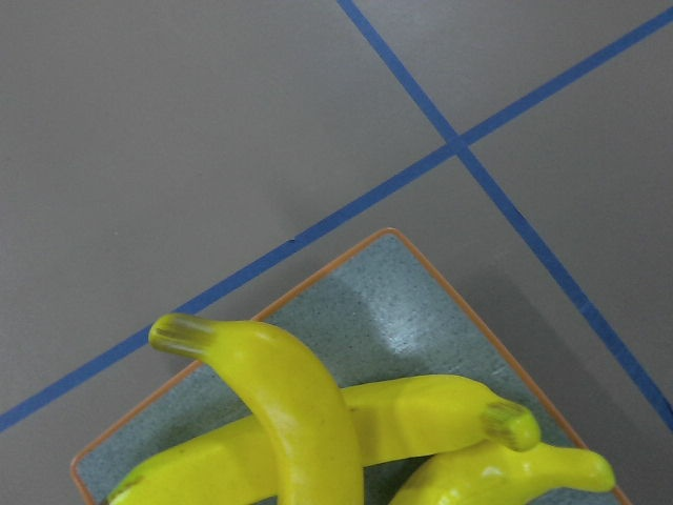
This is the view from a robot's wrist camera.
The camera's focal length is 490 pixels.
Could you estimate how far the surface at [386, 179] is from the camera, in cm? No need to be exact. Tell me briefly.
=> 34cm from the camera.
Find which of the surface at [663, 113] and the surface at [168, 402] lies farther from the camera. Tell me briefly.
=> The surface at [663, 113] is the more distant one.
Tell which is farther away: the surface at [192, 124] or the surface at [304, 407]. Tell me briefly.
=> The surface at [192, 124] is the more distant one.
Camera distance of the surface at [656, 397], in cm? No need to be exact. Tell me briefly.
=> About 30cm.
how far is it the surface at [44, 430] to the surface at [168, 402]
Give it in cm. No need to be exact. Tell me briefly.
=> It comes to 12cm.
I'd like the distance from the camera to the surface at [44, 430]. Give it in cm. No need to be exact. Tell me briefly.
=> I'd estimate 31cm.
